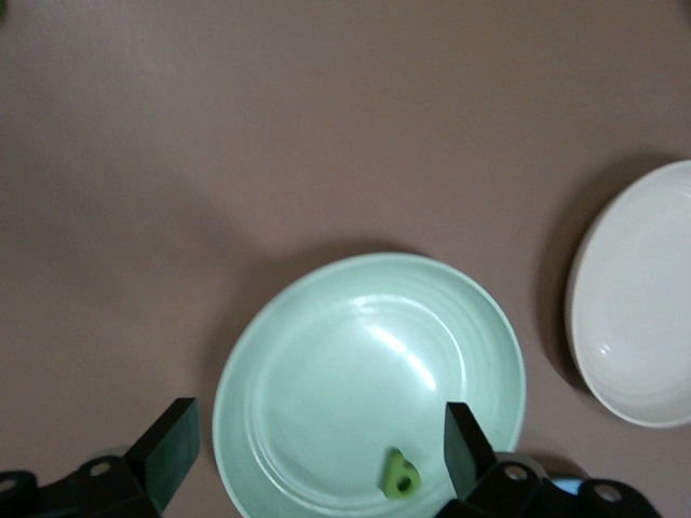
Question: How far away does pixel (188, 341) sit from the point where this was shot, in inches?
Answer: Approximately 9.6 in.

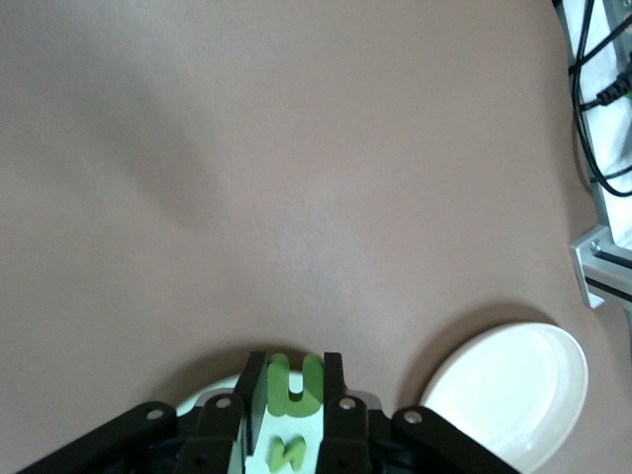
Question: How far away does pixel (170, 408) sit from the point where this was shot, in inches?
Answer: Approximately 4.5 in.

